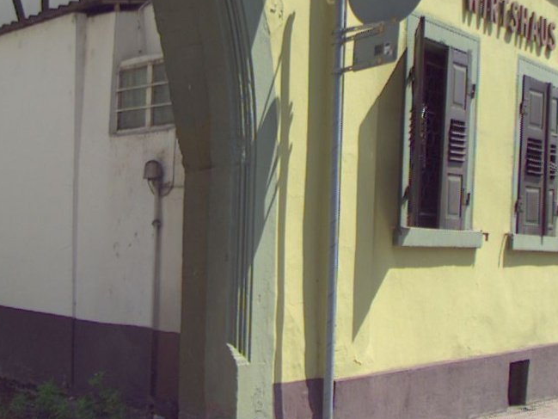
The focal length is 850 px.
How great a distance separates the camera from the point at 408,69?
659 cm

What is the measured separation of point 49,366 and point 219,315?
256cm

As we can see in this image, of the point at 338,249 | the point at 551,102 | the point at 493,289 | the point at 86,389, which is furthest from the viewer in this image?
the point at 551,102

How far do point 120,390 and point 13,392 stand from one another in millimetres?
1002

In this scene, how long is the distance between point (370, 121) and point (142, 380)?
2467 millimetres

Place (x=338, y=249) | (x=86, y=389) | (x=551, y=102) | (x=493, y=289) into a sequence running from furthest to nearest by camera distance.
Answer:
(x=551, y=102)
(x=493, y=289)
(x=86, y=389)
(x=338, y=249)

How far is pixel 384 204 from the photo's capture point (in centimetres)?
634

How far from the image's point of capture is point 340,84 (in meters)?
5.61

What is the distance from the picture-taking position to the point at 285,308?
5.49 meters

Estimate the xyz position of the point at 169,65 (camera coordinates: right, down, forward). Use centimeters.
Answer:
(-70, -87, 543)

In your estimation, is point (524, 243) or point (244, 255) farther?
point (524, 243)

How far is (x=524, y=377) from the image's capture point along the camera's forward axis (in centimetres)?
845

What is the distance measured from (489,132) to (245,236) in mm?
3234

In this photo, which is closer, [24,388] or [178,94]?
[178,94]

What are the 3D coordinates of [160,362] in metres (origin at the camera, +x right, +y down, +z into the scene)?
(-0.88, 1.09, 6.25)

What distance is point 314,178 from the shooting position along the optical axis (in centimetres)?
583

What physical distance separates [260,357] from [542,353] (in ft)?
13.6

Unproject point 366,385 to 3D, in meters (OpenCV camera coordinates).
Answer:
(0.58, 1.16, 6.03)

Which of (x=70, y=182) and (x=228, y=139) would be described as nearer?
(x=228, y=139)

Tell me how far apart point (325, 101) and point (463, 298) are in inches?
91.3

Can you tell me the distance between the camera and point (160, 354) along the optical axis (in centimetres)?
625

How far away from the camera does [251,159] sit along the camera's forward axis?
17.2ft

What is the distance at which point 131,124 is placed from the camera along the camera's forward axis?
22.0ft
